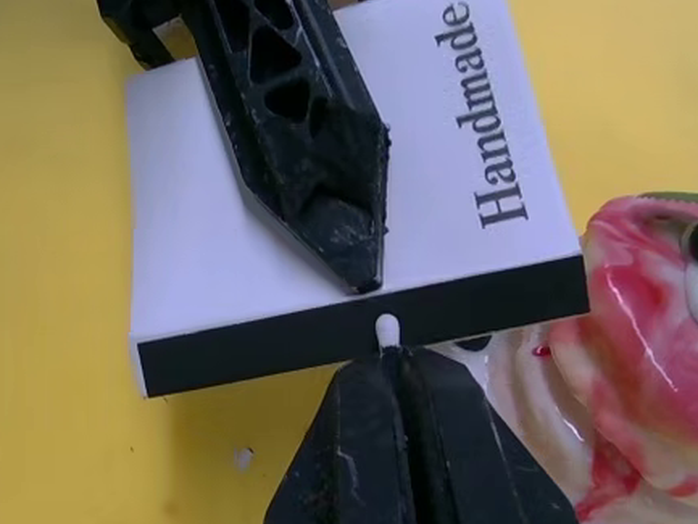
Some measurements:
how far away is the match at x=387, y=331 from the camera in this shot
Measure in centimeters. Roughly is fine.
11
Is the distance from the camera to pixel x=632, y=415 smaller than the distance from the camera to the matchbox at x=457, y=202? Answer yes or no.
no
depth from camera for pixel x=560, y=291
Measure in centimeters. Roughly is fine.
11
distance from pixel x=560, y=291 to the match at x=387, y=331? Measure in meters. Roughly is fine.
0.03
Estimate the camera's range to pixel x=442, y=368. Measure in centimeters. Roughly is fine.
9
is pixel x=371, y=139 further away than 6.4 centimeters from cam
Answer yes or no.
yes
